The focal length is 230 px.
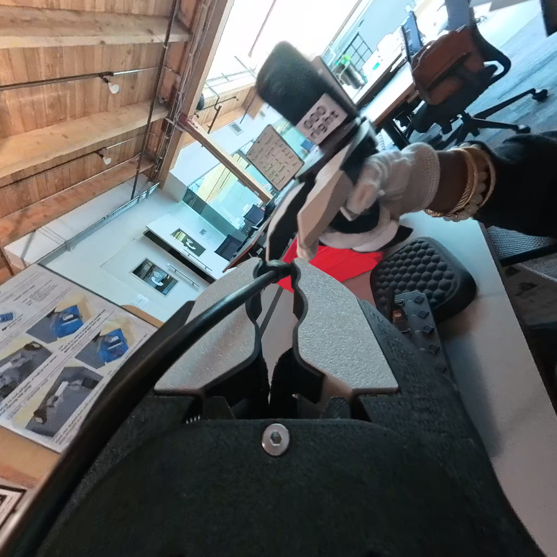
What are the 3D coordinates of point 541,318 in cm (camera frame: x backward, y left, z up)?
(-57.0, -64.0, -9.9)

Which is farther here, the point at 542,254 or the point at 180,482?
the point at 542,254

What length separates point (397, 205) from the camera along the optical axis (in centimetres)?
22.3

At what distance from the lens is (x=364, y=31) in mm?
4347

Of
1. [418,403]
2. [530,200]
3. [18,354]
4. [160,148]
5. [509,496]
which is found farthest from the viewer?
[160,148]

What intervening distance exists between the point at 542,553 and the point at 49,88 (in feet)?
13.950

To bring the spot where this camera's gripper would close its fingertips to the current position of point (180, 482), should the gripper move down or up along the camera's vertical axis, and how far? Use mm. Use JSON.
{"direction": "down", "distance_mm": 48}

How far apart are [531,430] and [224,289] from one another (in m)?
0.255

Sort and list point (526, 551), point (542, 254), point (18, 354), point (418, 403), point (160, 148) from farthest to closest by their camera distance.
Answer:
point (160, 148), point (18, 354), point (542, 254), point (418, 403), point (526, 551)

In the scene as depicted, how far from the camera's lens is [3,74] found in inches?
86.07

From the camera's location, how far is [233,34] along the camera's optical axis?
4.274 metres

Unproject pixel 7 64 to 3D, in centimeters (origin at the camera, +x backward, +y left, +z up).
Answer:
(-216.0, 250.3, 198.0)

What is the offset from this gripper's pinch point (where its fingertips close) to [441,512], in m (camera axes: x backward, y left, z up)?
(0.104, -0.029, -0.050)

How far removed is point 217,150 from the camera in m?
4.565

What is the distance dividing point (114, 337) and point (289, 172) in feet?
4.500

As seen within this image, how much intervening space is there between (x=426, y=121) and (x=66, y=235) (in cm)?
541.7

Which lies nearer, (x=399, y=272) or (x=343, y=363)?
(x=343, y=363)

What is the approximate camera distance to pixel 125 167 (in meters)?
4.707

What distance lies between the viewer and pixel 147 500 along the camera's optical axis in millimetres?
41

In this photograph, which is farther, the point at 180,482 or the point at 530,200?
the point at 530,200

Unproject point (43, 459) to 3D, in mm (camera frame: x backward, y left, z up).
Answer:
(-433, 434, -335)

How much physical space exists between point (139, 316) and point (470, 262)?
2.305 feet

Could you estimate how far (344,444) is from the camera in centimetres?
4.8

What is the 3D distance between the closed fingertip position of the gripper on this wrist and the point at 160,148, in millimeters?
5973

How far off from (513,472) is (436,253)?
25.8cm

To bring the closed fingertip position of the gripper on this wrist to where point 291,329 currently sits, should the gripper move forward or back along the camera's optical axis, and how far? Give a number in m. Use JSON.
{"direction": "forward", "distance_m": 0.450}

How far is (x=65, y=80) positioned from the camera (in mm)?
2616
